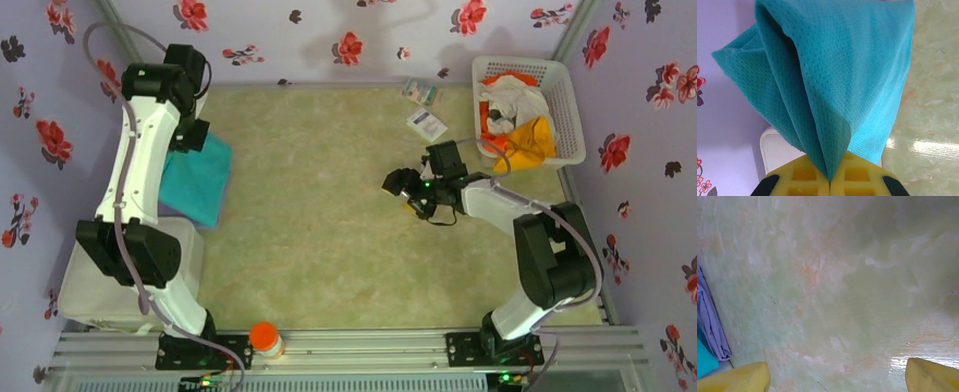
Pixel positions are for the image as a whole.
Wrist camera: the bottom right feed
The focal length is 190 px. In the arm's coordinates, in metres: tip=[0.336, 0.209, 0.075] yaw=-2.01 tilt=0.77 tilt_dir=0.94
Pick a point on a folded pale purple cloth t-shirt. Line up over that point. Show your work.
Folded pale purple cloth t-shirt: at (707, 313)
Going straight down, the gripper lands at: (895, 326)
Gap right in the image ~ -0.418 m
Gap up in the image ~ -0.094 m (measured parallel to the ground, though from here the point appears above the landing spot)
Image right, in the arm's axes = (cos(yaw), sin(yaw)) = (cos(-2.01), sin(-2.01)) = (-0.425, -0.905)
Image up, in the arm's axes = (-sin(yaw), cos(yaw)) = (0.905, -0.425)
Move = gap right * image right + gap up * image up = -0.418 * (-0.425, -0.905) + (-0.094) * (0.905, -0.425) = (0.093, 0.418) m
New position = tip + move = (0.336, 0.209) + (0.093, 0.418) = (0.429, 0.627) m
Distance to move = sqrt(0.093**2 + 0.418**2) = 0.428 m
Lined up already (within 0.02 m)? 0.428 >= 0.02, so no
